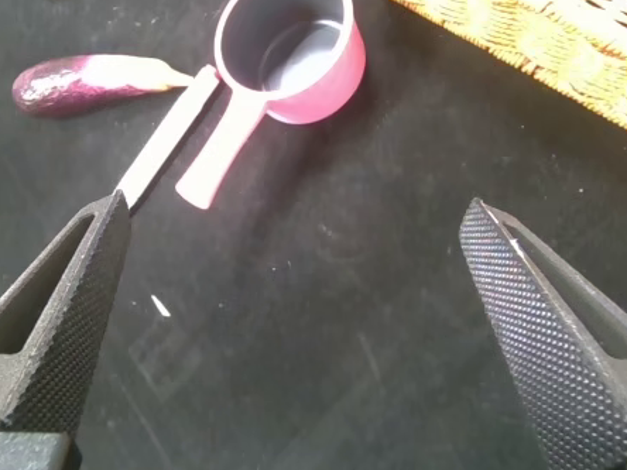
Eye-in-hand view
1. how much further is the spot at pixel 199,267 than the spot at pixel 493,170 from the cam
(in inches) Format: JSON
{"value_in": 2.0}
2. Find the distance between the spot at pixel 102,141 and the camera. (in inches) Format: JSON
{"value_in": 14.7}
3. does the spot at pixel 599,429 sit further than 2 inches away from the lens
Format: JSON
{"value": true}
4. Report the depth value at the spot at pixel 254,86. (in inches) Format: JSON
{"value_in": 12.8}
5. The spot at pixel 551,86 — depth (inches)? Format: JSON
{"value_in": 10.6}
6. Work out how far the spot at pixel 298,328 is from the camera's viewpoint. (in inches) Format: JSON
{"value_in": 11.6}
